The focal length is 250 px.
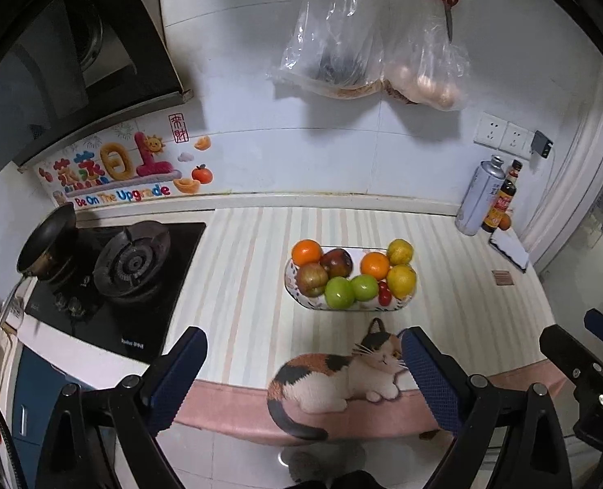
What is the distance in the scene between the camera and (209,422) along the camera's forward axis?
1.083 ft

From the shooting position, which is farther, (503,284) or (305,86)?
(503,284)

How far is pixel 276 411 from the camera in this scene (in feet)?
1.15

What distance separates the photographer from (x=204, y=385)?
0.38 metres

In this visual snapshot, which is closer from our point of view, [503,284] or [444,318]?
[444,318]

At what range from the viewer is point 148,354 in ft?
1.33

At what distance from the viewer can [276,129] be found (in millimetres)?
526

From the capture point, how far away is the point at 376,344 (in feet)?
1.41

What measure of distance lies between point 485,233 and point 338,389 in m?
0.62

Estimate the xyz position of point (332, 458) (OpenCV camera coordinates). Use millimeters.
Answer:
(137, 940, 793)

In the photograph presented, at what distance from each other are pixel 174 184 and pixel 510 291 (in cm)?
97.9

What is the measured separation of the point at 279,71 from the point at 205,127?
0.24m

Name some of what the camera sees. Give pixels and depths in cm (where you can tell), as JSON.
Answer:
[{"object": "small pan", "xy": [49, 241]}, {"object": "gas hob", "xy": [132, 261], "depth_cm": 54.8}, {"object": "white patterned oval dish", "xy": [356, 308], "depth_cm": 46.7}]

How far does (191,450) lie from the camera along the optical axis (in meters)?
0.80

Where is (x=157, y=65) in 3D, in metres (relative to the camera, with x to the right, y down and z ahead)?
(-0.258, -0.329, 0.308)

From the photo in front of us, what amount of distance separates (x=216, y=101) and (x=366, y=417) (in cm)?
69.1

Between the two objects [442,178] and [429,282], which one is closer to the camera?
[429,282]

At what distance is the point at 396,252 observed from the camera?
0.48 m
